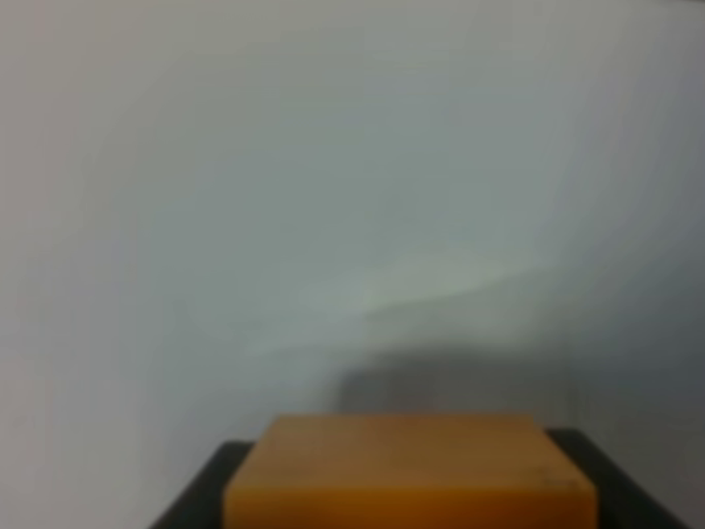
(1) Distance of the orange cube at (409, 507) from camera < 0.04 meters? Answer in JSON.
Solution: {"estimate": false}
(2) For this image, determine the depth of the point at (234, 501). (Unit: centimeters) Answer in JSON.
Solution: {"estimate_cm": 9.5}
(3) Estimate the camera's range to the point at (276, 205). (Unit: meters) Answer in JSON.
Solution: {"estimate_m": 0.156}
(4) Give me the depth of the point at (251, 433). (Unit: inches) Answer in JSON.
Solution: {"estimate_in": 6.2}
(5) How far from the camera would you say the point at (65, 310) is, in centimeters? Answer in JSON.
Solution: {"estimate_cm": 16.9}
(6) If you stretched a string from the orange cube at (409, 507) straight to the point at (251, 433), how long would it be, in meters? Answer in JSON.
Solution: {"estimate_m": 0.069}
